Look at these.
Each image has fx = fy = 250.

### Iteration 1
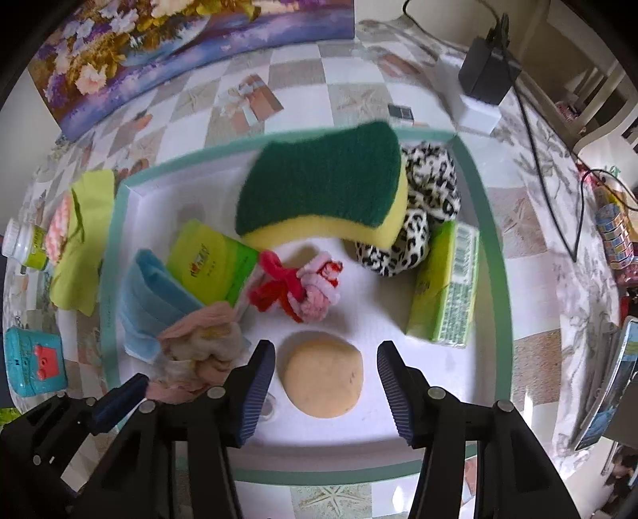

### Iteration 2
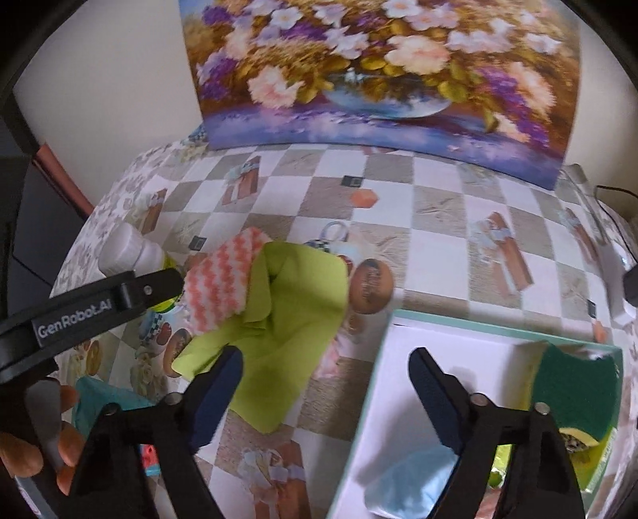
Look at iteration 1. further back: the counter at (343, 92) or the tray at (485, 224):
The counter
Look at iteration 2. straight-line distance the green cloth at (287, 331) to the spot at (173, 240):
221 mm
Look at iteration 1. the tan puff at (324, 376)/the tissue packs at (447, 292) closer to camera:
The tissue packs
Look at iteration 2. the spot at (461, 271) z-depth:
204 mm
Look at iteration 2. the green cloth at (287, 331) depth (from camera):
194 mm
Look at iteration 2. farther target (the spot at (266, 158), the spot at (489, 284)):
The spot at (266, 158)
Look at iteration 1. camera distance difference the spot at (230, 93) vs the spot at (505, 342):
74 mm
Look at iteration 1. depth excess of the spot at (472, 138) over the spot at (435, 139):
28 mm
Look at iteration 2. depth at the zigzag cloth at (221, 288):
196 mm
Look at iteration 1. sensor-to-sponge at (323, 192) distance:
114 mm
